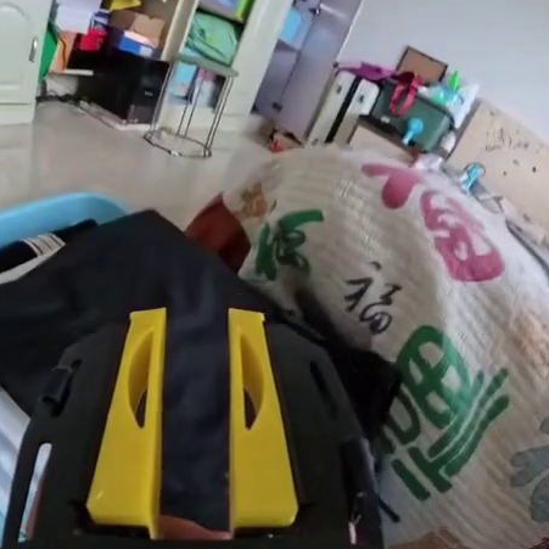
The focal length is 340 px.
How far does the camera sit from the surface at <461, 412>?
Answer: That's 33.8 cm.
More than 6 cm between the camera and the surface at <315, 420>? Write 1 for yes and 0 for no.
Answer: 1
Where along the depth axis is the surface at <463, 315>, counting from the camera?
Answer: Somewhere near 35.4 cm.
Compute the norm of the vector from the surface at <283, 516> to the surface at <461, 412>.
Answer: It comes to 36.4 cm.
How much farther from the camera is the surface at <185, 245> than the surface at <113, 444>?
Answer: The surface at <185, 245> is 35.2 cm farther back.
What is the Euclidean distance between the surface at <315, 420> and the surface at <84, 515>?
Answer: About 5.7 cm apart.
